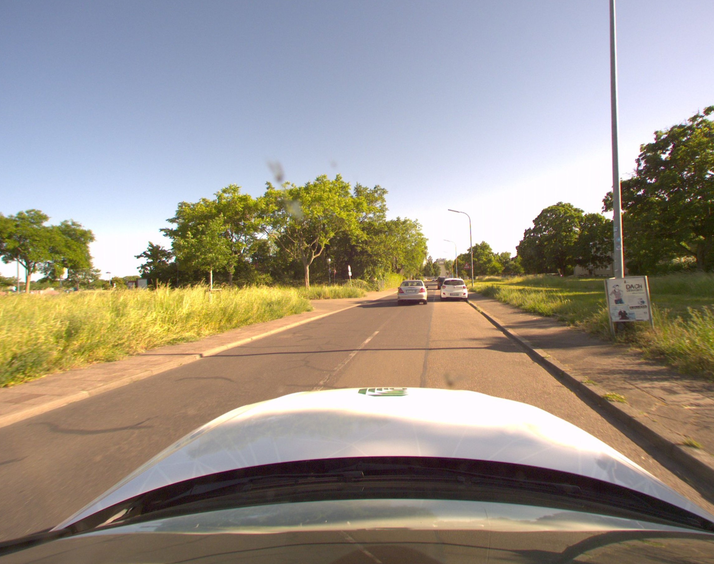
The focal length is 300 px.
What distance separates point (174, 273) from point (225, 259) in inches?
1102

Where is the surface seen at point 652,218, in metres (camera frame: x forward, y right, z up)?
(19.27, 20.53, 4.34)

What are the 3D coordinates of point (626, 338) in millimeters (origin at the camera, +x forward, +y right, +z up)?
(5707, 5447, -1127)

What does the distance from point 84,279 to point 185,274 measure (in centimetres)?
5646

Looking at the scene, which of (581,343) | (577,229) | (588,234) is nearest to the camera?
(581,343)

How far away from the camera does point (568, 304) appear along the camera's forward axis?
33.7 feet

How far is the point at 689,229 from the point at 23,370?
3042 cm

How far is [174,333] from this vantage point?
8.73m

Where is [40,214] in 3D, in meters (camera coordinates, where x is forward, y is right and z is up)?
(28.73, -27.88, 5.94)

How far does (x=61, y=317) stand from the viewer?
8159mm

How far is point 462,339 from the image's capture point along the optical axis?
7.25 m

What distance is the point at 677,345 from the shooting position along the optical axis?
172 inches

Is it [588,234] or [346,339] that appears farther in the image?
[588,234]

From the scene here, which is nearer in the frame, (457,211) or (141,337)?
(141,337)

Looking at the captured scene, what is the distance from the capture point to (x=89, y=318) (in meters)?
7.43

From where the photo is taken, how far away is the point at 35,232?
27959 mm

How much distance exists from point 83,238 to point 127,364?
31.7 m

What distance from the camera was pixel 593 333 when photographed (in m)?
6.43

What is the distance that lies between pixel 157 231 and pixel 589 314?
135 feet

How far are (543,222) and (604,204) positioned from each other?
138 feet

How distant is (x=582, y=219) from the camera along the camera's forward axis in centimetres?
5622

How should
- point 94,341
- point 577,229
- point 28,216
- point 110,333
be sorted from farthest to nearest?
1. point 577,229
2. point 28,216
3. point 110,333
4. point 94,341

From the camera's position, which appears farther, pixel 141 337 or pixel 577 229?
pixel 577 229
